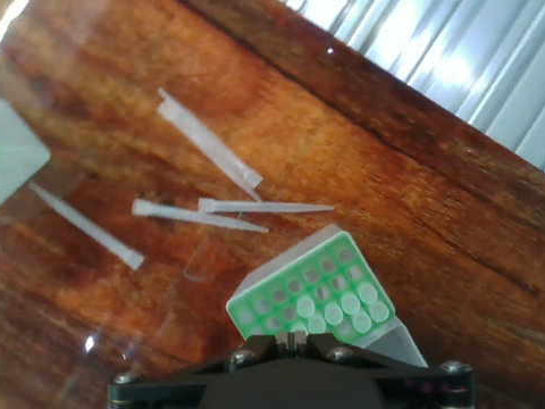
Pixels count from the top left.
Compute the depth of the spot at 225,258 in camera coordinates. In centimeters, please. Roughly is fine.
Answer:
Approximately 58 centimeters.
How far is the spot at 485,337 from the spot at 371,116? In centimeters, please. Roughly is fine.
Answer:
Approximately 28 centimeters.
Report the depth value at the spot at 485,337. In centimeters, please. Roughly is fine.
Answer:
Approximately 57 centimeters.
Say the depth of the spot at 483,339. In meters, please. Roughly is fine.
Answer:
Approximately 0.57 meters.
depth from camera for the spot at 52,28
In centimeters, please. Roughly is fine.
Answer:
Approximately 57 centimeters.
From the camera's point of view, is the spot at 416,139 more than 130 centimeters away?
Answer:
No.
